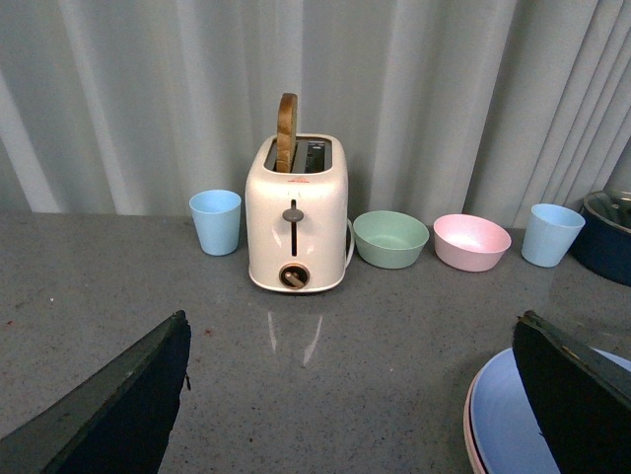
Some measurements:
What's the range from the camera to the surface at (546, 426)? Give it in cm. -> Roughly 8.8 cm.
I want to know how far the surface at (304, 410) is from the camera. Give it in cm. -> Roughly 39.5 cm.
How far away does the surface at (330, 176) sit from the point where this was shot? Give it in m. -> Roughly 0.483 m.
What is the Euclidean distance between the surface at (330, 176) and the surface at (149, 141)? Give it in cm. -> Roughly 37.2 cm.
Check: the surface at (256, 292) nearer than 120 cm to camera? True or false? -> True.
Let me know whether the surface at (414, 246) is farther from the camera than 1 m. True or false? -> False.
